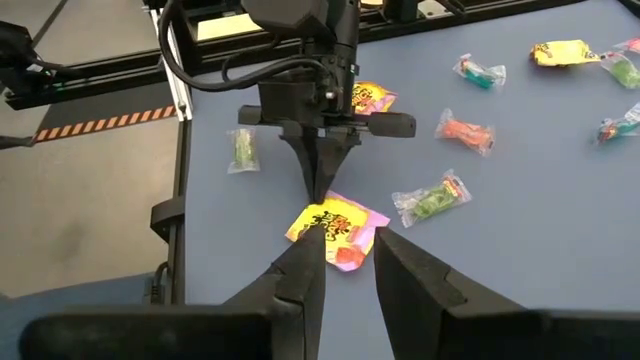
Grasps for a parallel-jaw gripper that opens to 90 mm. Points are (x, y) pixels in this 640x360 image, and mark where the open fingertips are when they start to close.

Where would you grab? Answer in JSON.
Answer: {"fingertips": [[447, 151], [463, 115]]}

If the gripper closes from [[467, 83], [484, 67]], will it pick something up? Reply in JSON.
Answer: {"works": true}

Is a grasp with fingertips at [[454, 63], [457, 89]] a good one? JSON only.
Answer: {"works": false, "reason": "slips"}

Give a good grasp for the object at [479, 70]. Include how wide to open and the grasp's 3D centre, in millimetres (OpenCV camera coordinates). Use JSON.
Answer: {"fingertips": [[456, 59], [504, 87]], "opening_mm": 84, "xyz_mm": [221, -153, 456]}

